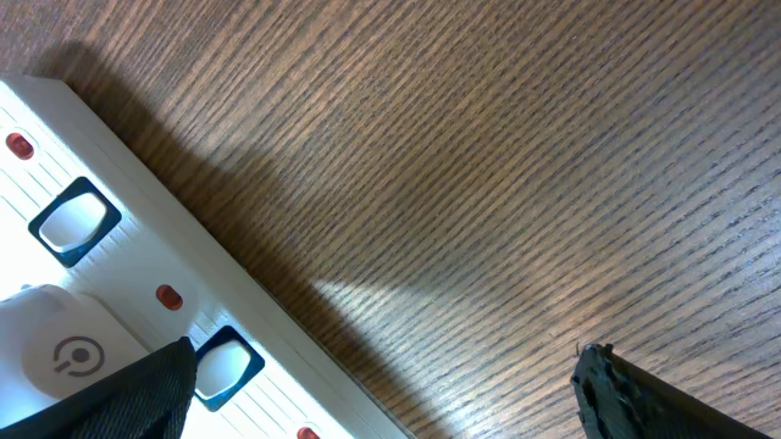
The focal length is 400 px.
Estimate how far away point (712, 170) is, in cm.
9.2
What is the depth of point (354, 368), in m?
0.126
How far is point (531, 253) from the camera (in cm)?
10.6
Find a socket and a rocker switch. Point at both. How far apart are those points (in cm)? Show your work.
Socket: pixel (136, 261), depth ≈ 10.4 cm
Rocker switch: pixel (228, 367), depth ≈ 10.8 cm
Difference across the image ≈ 3.7 cm
Depth difference = 10.8 − 10.4 = 0.4 cm
Straight-line distance = √(difference across the image² + depth difference²) = √(3.7² + 0.4²) = 3.7 cm
